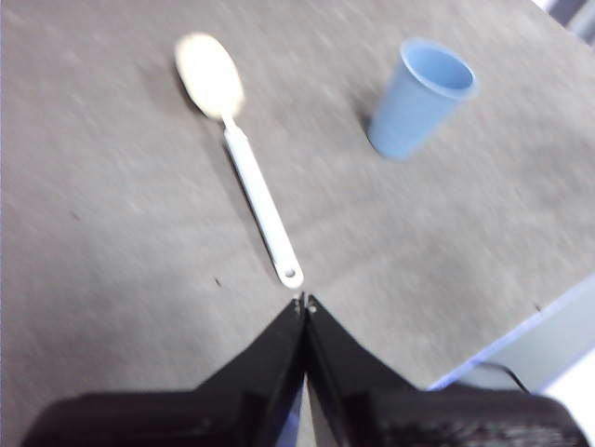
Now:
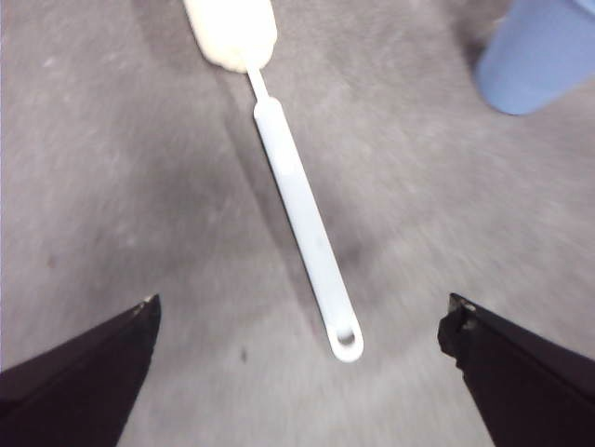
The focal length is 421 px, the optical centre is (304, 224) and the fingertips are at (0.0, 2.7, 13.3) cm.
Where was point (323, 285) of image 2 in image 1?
[274, 241]
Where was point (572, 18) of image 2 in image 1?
[421, 93]
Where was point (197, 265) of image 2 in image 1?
[183, 226]
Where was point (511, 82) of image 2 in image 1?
[390, 135]
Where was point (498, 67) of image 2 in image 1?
[381, 127]
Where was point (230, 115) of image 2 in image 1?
[206, 141]
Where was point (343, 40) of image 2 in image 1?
[282, 107]
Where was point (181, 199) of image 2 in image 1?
[173, 187]
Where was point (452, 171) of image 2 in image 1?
[356, 186]
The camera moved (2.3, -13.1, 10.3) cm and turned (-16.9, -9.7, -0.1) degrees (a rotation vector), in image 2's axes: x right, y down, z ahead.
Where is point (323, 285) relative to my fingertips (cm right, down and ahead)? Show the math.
Match in image 1: (274, 241)
Lens distortion: small
Without the rotation = (274, 241) rotated by (16.9, 9.7, 0.1) degrees = (346, 114)
Parallax in y = 114 - 285 = -171 px
Pixels from centre = 114 - 224 = -110 px
Depth = (focal length * move down - pixels from centre * move ahead) / parallax = (421 * (-13.1) - (-110) * 10.3) / (-171) = (-5515.1 - (-1133)) / (-171) = -4382.1 / (-171) = 25.6 cm
Right of the camera = (x - centre x) * depth / focal length = (323 - 304) * 25.6 / 421 = 1.2 cm
Down from the camera = (y - centre y) * depth / focal length = (285 - 224) * 25.6 / 421 = 3.7 cm
From the fingertips = (right, down, depth) - fingertips = (1.2, 3.7, 25.6) - (0.0, 2.7, 13.3) = (1.2, 1.0, 12.3) cm
Between the fingers? no
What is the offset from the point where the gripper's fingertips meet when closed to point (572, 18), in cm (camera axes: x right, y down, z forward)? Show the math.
Match in image 1: (421, 93)
Lens distortion: small
Without the rotation = (421, 93) rotated by (16.9, 9.7, 0.1) degrees = (530, -79)
Parallax in y = -79 - 18 = -97 px
Pixels from centre = -79 - 224 = -303 px
Depth = (focal length * move down - pixels from centre * move ahead) / parallax = (421 * (-13.1) - (-303) * 10.3) / (-97) = (-5515.1 - (-3120.9)) / (-97) = -2394.2 / (-97) = 24.7 cm
Right of the camera = (x - centre x) * depth / focal length = (572 - 304) * 24.7 / 421 = 15.7 cm
Down from the camera = (y - centre y) * depth / focal length = (18 - 224) * 24.7 / 421 = -12.1 cm
From the fingertips = (right, down, depth) - fingertips = (15.7, -12.1, 24.7) - (0.0, 2.7, 13.3) = (15.7, -14.8, 11.4) cm
Between the fingers? no
